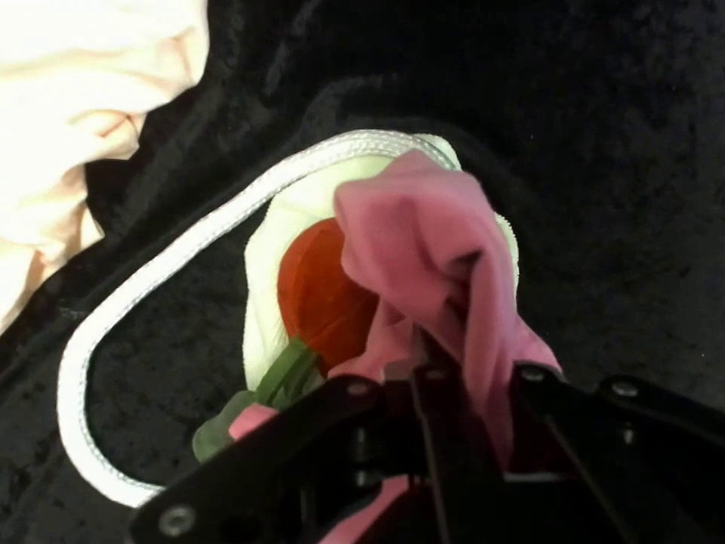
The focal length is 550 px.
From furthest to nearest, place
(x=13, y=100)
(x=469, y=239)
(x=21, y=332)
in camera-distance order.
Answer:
(x=21, y=332) > (x=13, y=100) > (x=469, y=239)

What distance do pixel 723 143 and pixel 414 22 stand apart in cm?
20.4

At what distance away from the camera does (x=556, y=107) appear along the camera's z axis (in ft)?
1.098

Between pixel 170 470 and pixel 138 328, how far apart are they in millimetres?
82

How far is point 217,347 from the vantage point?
0.313 metres

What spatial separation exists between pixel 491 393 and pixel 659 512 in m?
0.056

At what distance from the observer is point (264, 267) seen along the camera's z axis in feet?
0.950

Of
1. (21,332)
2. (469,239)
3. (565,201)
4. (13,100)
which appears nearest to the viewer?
(469,239)

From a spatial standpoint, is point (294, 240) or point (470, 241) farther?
point (294, 240)

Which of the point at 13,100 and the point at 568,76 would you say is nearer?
the point at 13,100

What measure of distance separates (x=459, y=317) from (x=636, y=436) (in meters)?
0.048

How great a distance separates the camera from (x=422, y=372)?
0.127 m

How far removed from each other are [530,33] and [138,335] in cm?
28.8

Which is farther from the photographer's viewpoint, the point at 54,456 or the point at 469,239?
the point at 54,456

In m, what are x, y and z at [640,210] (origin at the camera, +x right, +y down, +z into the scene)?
(0.169, -0.037, 0.339)

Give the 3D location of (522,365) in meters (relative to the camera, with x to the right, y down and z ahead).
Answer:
(0.039, 0.023, 0.135)

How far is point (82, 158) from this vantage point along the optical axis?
10.91 inches

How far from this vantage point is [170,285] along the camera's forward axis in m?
0.311

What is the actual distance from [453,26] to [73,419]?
311 mm

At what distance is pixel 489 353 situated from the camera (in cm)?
13.1

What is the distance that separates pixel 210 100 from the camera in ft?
1.030

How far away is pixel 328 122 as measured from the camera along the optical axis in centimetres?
32.1

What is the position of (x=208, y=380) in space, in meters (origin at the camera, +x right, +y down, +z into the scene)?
(-0.087, 0.062, 0.313)
